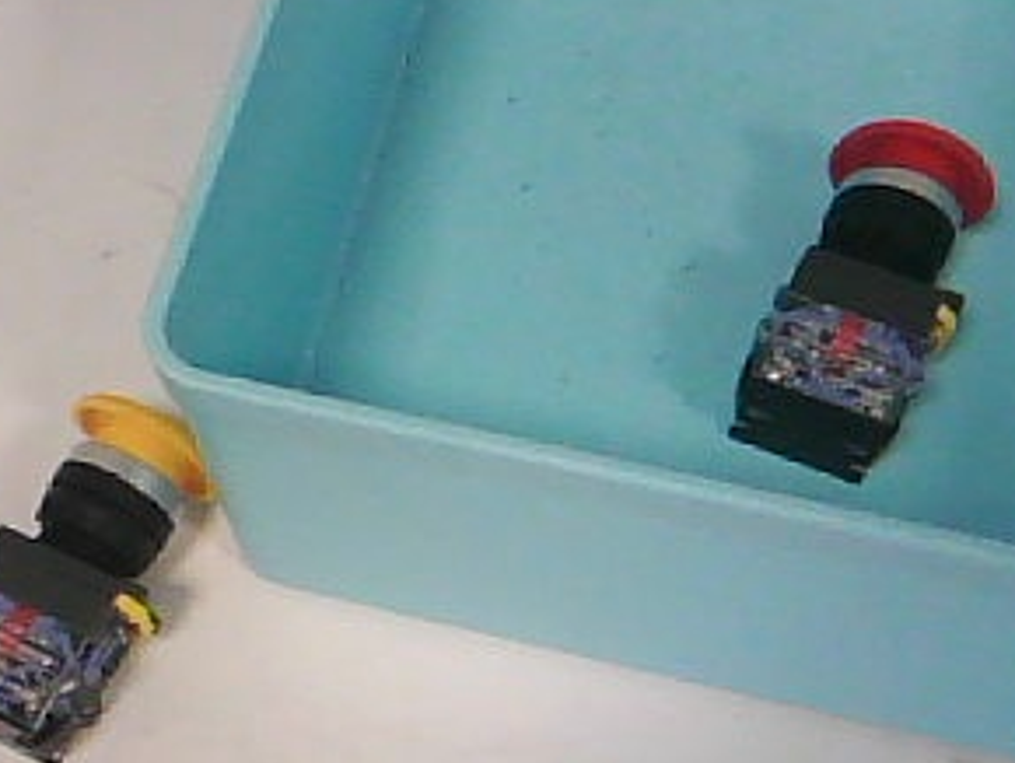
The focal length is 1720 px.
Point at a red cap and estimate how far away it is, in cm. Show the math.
Position in the image: (894, 141)
Endpoints: (839, 140), (997, 187)
Apparent span = √((997 - 839)² + (187 - 140)²) = 165 px
Physical span ≈ 3.8 cm
Depth = focal length · physical span / apparent span = 1720 · 3.8 / 165 = 39.6 cm
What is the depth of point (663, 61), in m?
0.46
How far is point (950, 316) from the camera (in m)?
0.40
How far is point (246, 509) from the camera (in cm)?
35.8
